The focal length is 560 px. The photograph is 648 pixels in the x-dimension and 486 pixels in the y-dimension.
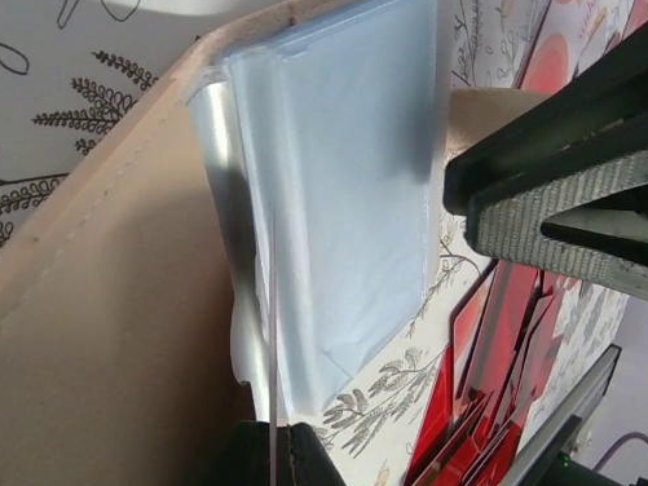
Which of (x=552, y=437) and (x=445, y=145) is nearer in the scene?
(x=445, y=145)

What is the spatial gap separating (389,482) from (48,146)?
0.216m

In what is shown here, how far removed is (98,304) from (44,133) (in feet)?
0.087

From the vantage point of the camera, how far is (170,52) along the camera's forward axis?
0.092m

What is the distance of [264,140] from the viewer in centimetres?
10.1

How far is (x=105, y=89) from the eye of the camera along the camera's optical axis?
8.5 cm

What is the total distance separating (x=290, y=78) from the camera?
0.335ft

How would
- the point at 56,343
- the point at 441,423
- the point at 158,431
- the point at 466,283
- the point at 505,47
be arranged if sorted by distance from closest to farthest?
the point at 56,343 < the point at 158,431 < the point at 505,47 < the point at 466,283 < the point at 441,423

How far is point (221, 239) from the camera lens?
102 millimetres

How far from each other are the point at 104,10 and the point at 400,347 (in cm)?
15.9

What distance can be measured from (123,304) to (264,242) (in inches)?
1.30

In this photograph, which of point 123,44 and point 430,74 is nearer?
point 123,44

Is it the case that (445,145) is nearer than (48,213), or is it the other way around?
(48,213)

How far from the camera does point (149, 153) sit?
8.4cm

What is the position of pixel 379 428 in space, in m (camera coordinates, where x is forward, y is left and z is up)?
(0.218, -0.021, -0.071)

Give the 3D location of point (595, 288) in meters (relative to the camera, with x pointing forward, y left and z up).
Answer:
(0.509, -0.232, -0.040)

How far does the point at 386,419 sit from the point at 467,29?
142 mm

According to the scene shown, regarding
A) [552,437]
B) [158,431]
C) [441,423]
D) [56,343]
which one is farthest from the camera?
[552,437]

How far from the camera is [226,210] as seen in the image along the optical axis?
0.332ft

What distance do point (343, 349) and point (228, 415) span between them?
4.2cm

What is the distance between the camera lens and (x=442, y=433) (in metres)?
0.280

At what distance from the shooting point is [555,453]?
0.556 meters

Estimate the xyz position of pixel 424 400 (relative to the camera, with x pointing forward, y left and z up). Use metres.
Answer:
(0.249, -0.043, -0.069)
